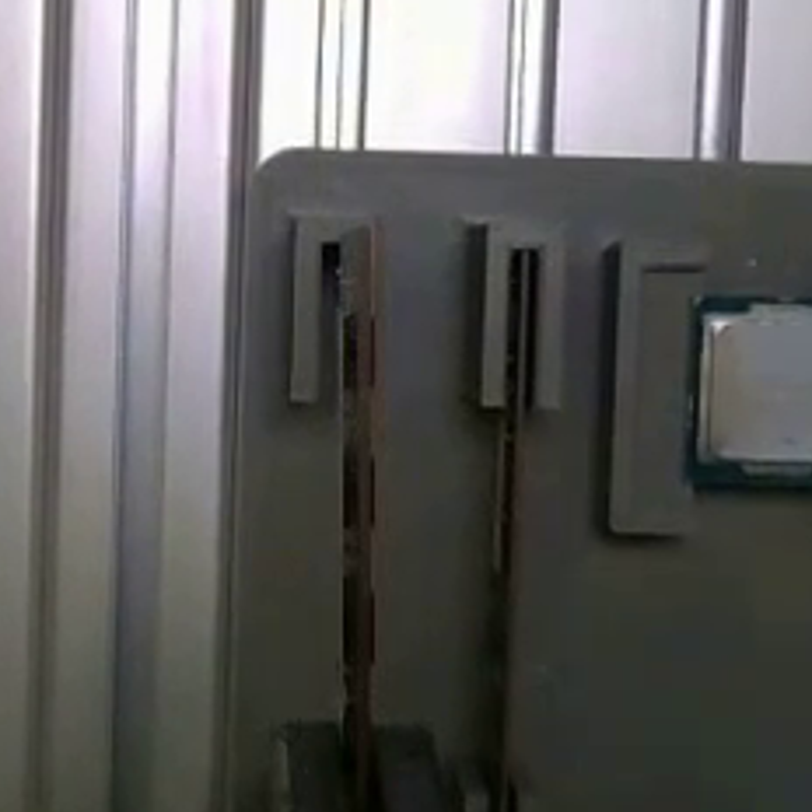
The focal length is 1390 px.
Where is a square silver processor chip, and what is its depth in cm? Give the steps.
Position in the image: (778, 362)
Edges: (778, 477), (784, 302)
Span in the image = sqrt((784 - 778)^2 + (477 - 302)^2) = 175 px
Actual span: about 3.4 cm
Distance = focal length * actual span / span in the image = 1390 * 3.4 / 175 = 27.0 cm
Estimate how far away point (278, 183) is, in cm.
28.0
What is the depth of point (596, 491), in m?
0.281
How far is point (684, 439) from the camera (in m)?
0.272
